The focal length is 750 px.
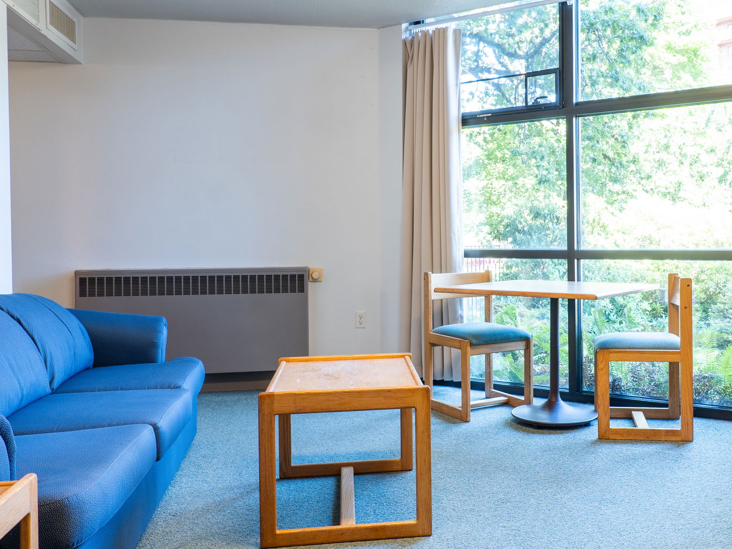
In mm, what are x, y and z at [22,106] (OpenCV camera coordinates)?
(-2101, -1051, 4922)

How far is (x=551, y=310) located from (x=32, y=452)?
2.54 metres

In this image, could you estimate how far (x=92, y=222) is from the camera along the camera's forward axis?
195 inches

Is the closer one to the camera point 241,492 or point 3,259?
point 241,492

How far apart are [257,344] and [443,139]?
1768 millimetres

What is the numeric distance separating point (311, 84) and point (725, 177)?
2701 millimetres

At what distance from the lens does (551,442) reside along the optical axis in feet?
11.3

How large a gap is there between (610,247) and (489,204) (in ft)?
2.77

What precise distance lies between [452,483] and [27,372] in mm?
1601

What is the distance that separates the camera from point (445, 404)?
4.05 m

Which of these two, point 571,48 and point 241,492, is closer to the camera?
point 241,492

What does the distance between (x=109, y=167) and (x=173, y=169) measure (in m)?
0.38

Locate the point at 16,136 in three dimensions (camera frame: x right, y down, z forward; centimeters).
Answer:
(-213, -86, 491)

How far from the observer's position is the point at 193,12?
477 cm

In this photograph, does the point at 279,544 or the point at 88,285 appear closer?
the point at 279,544

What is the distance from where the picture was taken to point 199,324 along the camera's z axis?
4913 mm

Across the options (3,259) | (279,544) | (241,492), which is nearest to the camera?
(279,544)

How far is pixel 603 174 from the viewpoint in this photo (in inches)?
164

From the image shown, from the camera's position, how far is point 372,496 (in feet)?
9.26

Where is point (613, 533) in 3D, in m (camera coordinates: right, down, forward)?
(0.80, 0.84, 2.37)

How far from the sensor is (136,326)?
3649mm

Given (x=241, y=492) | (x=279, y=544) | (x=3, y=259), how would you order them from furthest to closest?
1. (x=3, y=259)
2. (x=241, y=492)
3. (x=279, y=544)

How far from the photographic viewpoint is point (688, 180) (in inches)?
151
